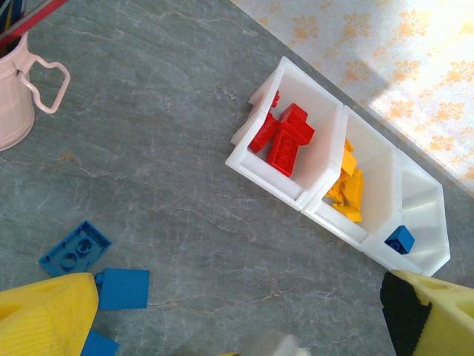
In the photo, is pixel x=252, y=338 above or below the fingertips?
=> below
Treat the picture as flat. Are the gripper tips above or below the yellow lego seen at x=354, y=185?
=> below
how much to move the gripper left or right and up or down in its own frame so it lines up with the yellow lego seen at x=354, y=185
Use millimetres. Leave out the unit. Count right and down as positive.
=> [180, 132]
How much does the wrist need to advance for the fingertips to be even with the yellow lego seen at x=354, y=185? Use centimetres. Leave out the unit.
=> 33.2
